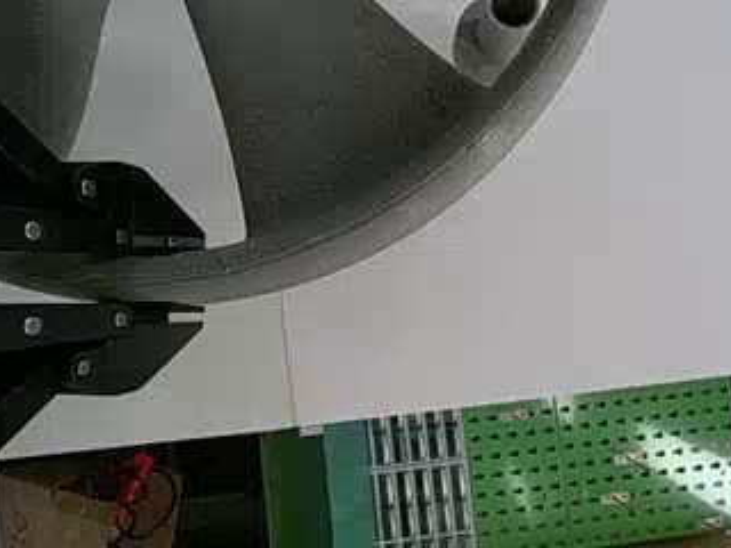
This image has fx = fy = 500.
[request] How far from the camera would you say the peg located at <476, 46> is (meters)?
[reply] 0.363 m or so.
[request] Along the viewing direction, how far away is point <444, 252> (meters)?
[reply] 0.436 m, roughly.
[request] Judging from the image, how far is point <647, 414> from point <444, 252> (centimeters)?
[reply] 113.8 cm or so.
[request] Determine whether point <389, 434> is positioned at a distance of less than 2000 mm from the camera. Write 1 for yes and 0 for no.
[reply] 1
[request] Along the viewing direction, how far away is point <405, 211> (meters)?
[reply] 0.127 m or so.
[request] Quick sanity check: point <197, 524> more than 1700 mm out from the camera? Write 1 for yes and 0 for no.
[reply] 0
